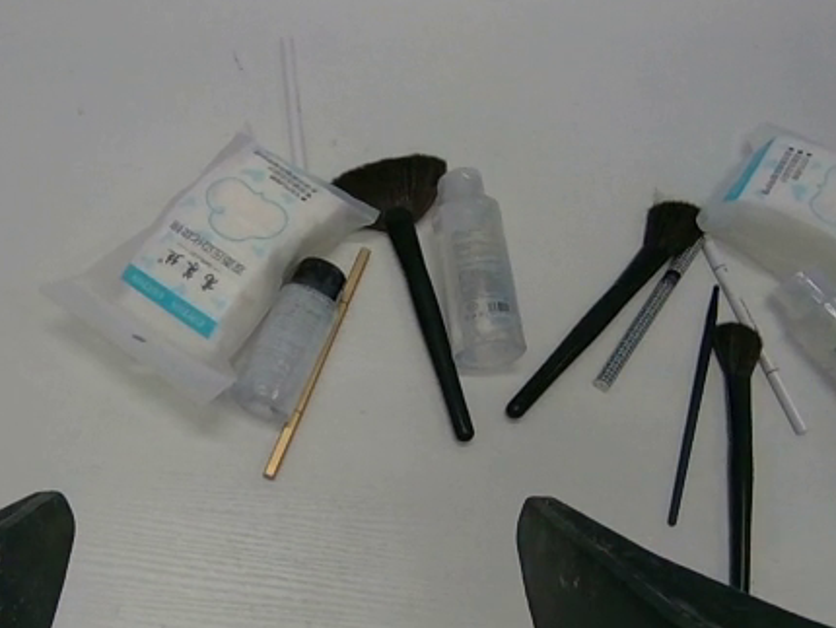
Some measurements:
### Distance of the fan brush from the lens in mm? Just the number.
437

### Determine the axial distance between the fingertips and the black-capped vial. Measure in mm. Just the number.
205

### Is the fan brush positioned to the left or right of the gripper in this frame?
right

